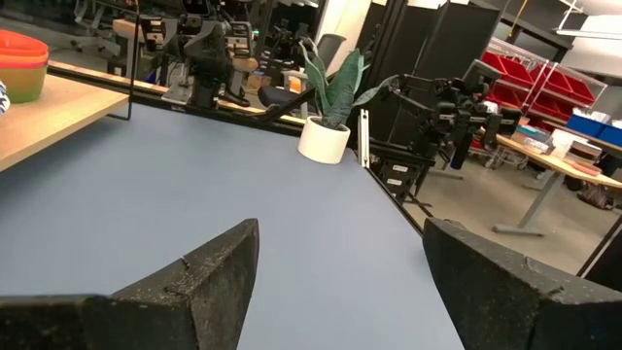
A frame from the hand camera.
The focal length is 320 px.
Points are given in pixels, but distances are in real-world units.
Measured point to point, point <570, 81> and point <595, 124> are 84.7 cm apart.
The segment joining point <486, 268> and point <231, 201> has a length of 38.9 cm.
Of point <154, 133> and point <268, 236>, the one nearer the lens is point <268, 236>.
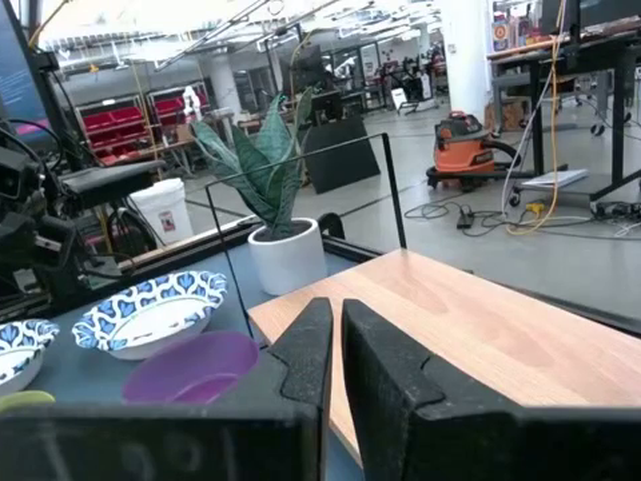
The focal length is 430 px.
Measured point to point, point <131, 337> and point <440, 128> are 255.5 cm apart.
The segment joining point <526, 165> and point <441, 218> has a length of 72.4 cm.
Of point <171, 354> and point <66, 257>, the one nearer the lens is point <171, 354>.
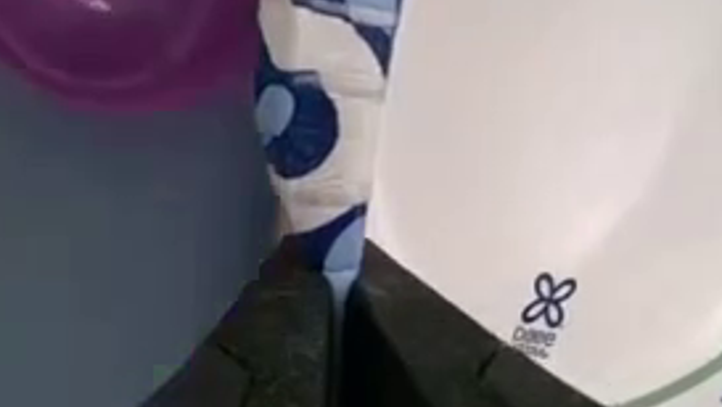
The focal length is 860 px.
Measured point to point, point <712, 299> and point <665, 138> are 3.6 cm apart.
The segment joining point <448, 265> and point <183, 178> has a length of 16.4 cm.
Of point <712, 299> and point <498, 9>, the one nearer the lens is point <498, 9>.
